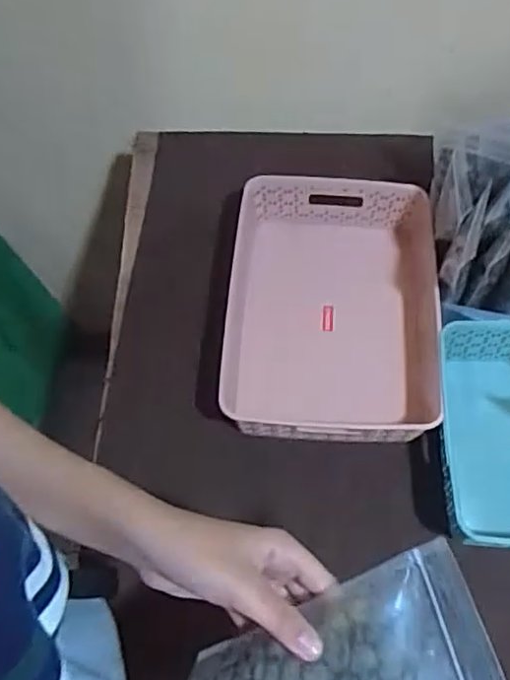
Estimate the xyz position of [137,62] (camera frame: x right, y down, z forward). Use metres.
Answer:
(-0.190, -0.467, 1.034)

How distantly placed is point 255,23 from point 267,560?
34.19 inches

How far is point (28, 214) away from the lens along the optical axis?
130.3 cm

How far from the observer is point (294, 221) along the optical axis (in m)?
0.789

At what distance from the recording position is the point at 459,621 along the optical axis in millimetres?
341

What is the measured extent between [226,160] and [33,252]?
652 mm

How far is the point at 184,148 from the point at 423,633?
0.703 metres

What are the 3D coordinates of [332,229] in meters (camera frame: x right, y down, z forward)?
(0.105, -0.146, 0.783)

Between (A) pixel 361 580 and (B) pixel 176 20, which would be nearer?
(A) pixel 361 580

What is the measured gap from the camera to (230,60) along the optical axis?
40.48 inches

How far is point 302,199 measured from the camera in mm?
764

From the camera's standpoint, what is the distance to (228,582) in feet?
1.156

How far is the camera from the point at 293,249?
776 mm

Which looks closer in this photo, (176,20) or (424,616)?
(424,616)

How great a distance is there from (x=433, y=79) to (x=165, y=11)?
0.458 metres

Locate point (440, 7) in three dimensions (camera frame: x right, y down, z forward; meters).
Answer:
(0.288, -0.513, 0.888)

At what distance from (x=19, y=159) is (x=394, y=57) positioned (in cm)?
73.4

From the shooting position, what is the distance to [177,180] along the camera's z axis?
84.5cm

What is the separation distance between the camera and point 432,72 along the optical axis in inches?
39.76

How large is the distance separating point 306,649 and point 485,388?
1.363 feet
